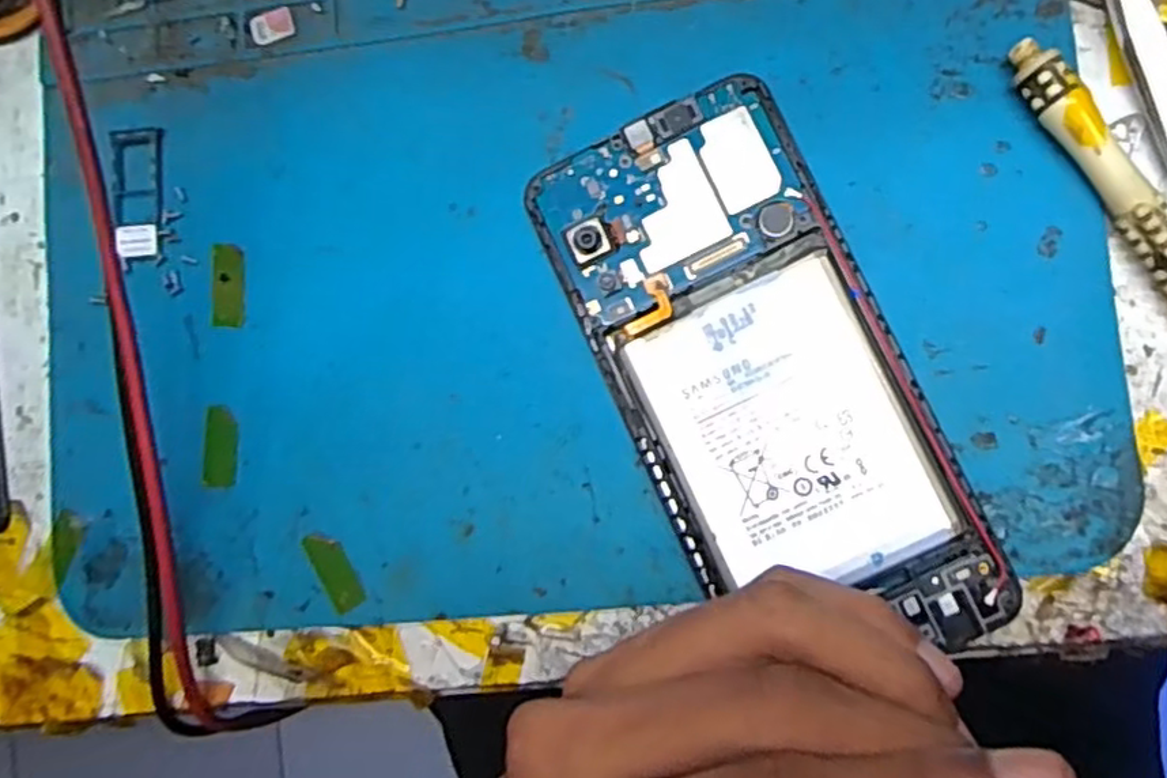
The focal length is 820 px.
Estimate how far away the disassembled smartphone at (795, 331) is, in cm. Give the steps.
Opposite edges: (679, 99), (954, 650)
Actual size across the view ≈ 16.3 cm
Apparent size = √((954 - 679)² + (650 - 99)²) = 616 px
Depth = focal length × actual size / apparent size = 820 × 16.3 / 616 = 21.7 cm
